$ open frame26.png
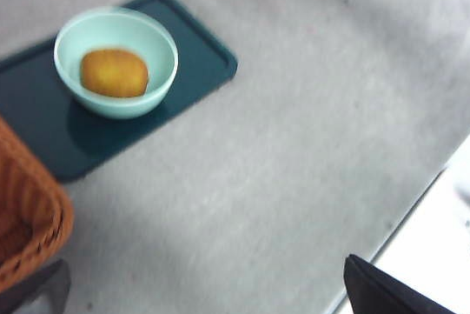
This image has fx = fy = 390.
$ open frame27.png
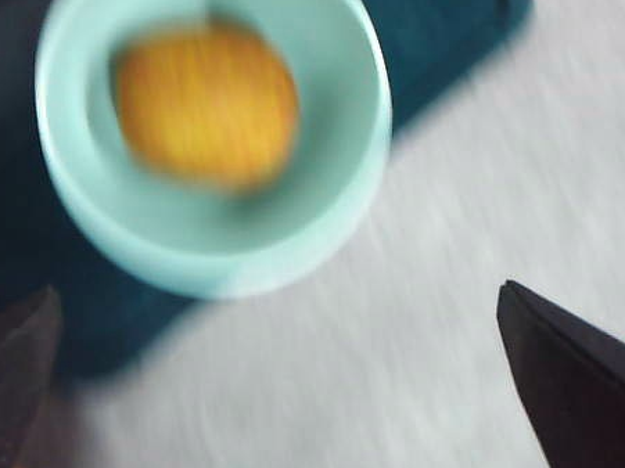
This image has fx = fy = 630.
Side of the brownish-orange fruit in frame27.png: left.
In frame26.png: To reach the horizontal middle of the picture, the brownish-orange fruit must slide right.
